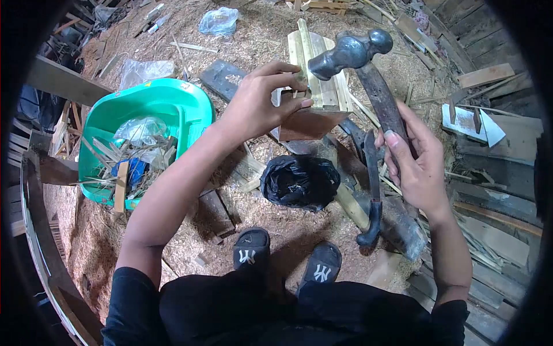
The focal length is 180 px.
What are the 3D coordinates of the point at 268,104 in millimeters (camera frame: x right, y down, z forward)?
(-14, -97, 220)

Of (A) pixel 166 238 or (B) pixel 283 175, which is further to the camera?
(B) pixel 283 175

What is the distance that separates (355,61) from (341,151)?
371 millimetres

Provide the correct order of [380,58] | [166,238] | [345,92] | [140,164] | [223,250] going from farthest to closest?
[380,58], [223,250], [140,164], [345,92], [166,238]

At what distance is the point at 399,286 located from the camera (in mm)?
513

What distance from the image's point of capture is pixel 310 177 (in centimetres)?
48.8

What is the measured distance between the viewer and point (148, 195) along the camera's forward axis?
0.680ft

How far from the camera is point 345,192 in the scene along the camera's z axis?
0.48 meters

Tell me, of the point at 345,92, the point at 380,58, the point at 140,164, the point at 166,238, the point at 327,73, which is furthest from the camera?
the point at 380,58

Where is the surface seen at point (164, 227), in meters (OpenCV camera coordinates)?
(-0.169, 0.072, 0.215)

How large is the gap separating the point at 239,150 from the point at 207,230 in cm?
29.6

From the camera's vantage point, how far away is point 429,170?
0.14 metres

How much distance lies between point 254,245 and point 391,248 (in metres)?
0.50

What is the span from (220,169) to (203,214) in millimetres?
171

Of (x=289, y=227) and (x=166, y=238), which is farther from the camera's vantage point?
(x=289, y=227)

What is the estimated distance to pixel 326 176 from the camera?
47.1 cm

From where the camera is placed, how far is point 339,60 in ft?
0.51

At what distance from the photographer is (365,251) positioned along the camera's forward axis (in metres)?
0.54

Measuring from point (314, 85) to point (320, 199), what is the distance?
1.014ft

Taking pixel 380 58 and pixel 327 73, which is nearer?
pixel 327 73

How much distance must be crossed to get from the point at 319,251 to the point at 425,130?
488 millimetres

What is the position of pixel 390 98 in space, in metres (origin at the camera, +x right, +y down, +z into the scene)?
(0.122, -0.087, 0.151)

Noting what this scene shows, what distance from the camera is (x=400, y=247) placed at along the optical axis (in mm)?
489
